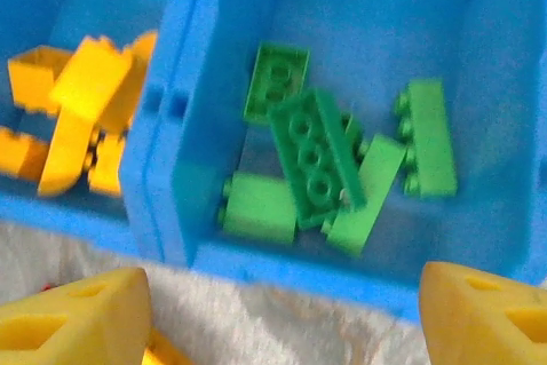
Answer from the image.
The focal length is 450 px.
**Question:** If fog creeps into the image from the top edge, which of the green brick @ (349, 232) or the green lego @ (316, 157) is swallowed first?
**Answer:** The green lego

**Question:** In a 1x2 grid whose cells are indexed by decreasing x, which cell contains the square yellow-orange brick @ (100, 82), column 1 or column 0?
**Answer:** Column 1

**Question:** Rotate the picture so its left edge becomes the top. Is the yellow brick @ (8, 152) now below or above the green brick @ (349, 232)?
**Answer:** Above

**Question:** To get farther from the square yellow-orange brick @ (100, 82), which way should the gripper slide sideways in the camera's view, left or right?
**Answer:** Right

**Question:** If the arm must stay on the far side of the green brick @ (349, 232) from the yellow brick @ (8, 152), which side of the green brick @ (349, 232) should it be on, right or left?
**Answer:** Right

